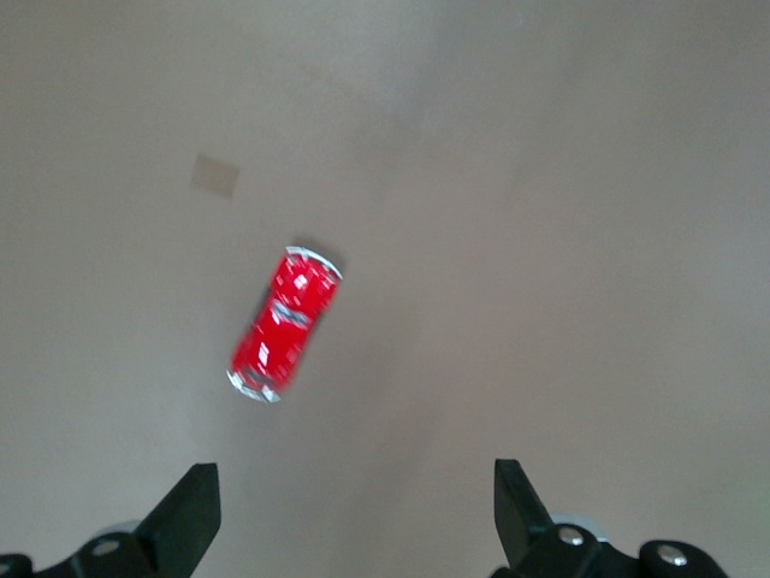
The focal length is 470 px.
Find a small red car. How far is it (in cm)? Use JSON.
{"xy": [306, 279], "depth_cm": 33.1}
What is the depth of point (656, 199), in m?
0.372
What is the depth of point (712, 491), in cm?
44.1
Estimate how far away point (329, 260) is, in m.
0.348
